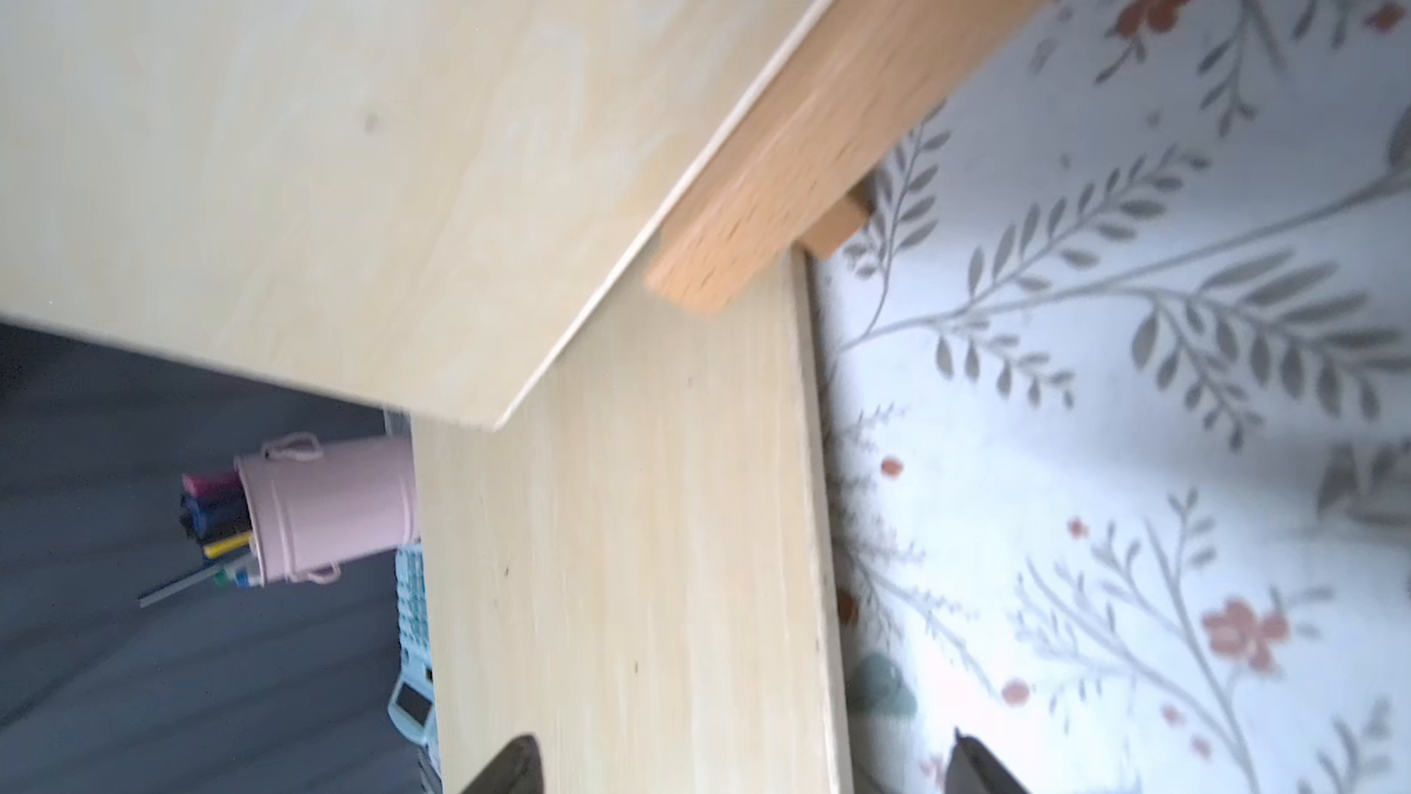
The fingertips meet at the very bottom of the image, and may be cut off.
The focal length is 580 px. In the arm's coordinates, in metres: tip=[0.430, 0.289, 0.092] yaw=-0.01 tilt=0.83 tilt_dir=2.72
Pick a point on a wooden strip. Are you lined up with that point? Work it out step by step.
Wooden strip: at (806, 141)
Spot straight below the gripper: (972, 613)
Error right in the picture ≈ -0.010 m
Error up in the picture ≈ 0.098 m
Picture right, in the arm's axes = (cos(yaw), sin(yaw)) = (cos(-0.01), sin(-0.01)) = (1.000, -0.010)
Picture up, in the arm's axes = (-sin(yaw), cos(yaw)) = (0.010, 1.000)
Move = error right × picture right + error up × picture up = -0.010 × (1.000, -0.010) + 0.098 × (0.010, 1.000) = (-0.009, 0.098) m
Target = tip + move = (0.430, 0.289) + (-0.009, 0.098) = (0.421, 0.387) m
Distance to move = √((-0.009)² + 0.098²) = 0.098 m
Lined up (within 0.02 m)? 0.098 ≥ 0.02, so no
